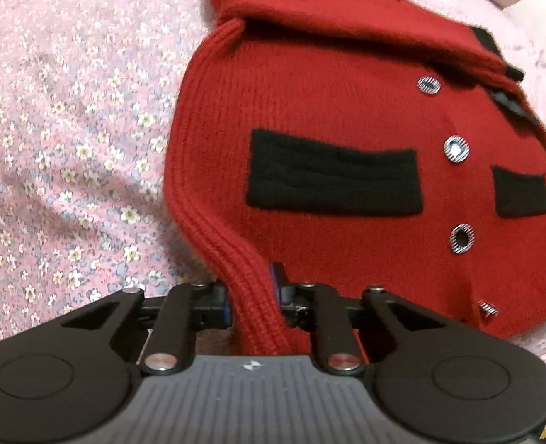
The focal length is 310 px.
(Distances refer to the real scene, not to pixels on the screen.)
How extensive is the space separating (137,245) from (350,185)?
12.9cm

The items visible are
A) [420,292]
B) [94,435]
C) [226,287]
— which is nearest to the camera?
[94,435]

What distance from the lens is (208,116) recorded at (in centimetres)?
17.6

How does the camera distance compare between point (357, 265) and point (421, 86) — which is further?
point (421, 86)

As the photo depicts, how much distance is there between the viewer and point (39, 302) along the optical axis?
0.441ft

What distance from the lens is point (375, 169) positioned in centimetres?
19.5

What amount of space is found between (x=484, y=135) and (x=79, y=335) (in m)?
0.324

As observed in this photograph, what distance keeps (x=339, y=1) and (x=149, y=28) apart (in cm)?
18.9

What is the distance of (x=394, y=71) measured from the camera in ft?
0.794

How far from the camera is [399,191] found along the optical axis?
0.194 m

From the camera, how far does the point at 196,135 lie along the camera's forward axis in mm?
171

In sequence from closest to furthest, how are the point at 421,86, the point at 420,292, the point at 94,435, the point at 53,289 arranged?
1. the point at 94,435
2. the point at 53,289
3. the point at 420,292
4. the point at 421,86

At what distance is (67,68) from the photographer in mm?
186

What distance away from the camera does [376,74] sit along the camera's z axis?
23.4 centimetres

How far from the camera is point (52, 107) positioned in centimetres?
16.8

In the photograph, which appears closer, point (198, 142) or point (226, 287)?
point (226, 287)

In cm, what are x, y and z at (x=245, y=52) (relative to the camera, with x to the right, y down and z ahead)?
(-1.9, -12.7, 21.0)

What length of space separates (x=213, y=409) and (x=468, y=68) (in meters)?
0.383

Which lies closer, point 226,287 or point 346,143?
point 226,287

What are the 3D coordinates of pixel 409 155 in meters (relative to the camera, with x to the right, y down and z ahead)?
(0.099, -0.046, 0.205)

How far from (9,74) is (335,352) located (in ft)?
0.998

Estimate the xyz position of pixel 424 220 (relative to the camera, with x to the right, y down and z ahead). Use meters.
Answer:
(0.102, 0.001, 0.192)

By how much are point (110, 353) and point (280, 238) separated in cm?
11.9
